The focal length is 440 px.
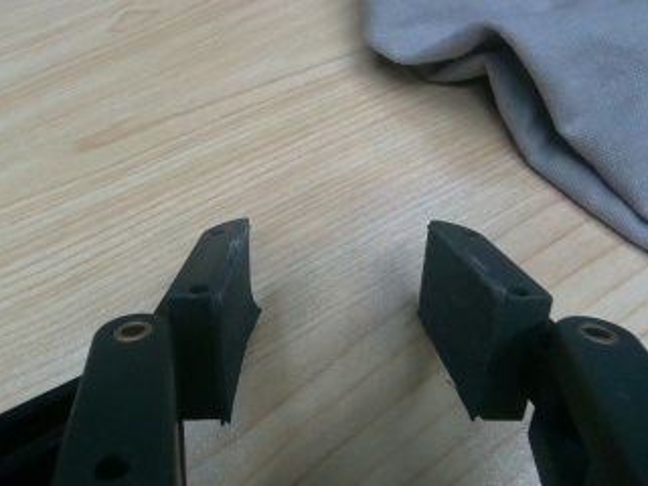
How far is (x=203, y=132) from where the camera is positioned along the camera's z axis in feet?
0.47

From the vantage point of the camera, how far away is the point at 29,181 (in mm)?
133

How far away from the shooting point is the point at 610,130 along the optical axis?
12.8 centimetres

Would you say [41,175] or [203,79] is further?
[203,79]

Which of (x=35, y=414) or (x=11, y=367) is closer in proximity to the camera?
(x=35, y=414)

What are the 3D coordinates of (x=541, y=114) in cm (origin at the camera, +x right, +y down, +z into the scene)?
(6.7, -3.9, 13.8)

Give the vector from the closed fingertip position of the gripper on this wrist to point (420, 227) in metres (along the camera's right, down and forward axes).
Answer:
(0.024, -0.012, 0.009)

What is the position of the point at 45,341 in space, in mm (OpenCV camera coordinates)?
(-71, 25, 107)

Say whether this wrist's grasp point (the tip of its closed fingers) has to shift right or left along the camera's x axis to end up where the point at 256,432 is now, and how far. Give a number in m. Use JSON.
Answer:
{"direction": "left", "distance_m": 0.018}

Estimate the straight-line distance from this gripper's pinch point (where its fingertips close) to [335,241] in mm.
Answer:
11

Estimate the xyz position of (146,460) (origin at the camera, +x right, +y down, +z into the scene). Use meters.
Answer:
(-0.020, 0.025, 0.048)

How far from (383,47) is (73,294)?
123mm

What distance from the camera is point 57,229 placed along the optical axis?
12.4 centimetres

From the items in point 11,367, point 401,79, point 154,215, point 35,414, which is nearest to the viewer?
point 35,414

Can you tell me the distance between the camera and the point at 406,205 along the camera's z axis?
127 millimetres

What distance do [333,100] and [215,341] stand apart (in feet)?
0.33

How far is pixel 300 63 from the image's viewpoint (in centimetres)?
15.8

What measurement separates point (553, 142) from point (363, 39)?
0.08 meters

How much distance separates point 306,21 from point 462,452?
15.6cm

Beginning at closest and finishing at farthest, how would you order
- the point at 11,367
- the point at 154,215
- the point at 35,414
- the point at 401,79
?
1. the point at 35,414
2. the point at 11,367
3. the point at 154,215
4. the point at 401,79

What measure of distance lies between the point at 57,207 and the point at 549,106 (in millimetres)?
150

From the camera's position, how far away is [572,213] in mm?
125

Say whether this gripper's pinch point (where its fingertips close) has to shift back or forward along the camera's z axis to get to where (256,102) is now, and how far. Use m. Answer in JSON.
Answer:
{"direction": "forward", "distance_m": 0.035}

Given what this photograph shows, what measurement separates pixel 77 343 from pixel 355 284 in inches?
2.84

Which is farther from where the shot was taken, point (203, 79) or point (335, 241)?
point (203, 79)

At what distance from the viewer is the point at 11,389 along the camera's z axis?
101mm

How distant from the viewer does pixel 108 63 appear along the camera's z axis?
0.16m
